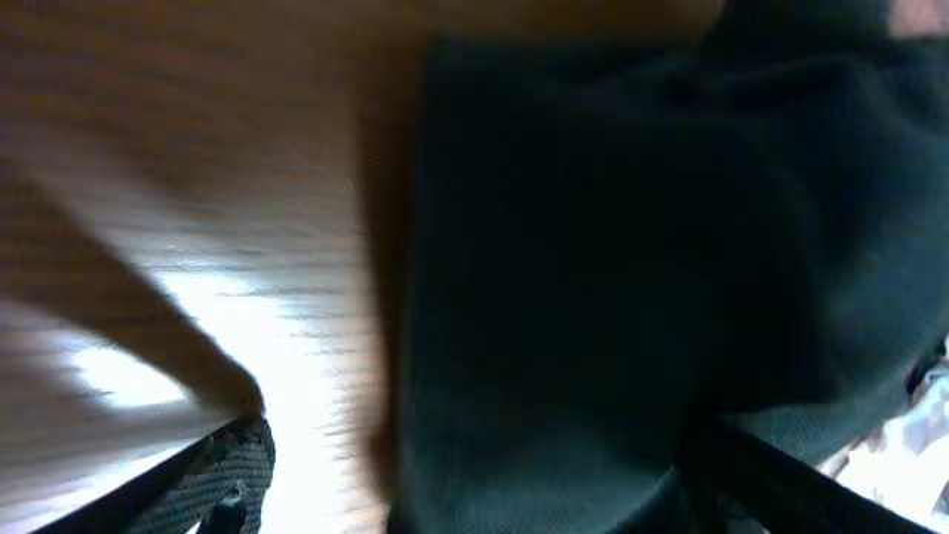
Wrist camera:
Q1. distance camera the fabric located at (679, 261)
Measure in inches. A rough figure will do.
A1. The depth of the fabric located at (679, 261) is 4 inches.

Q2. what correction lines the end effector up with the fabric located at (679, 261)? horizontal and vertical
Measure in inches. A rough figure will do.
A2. To aim the arm at the fabric located at (679, 261), jog it 2 inches right and 1 inch up.

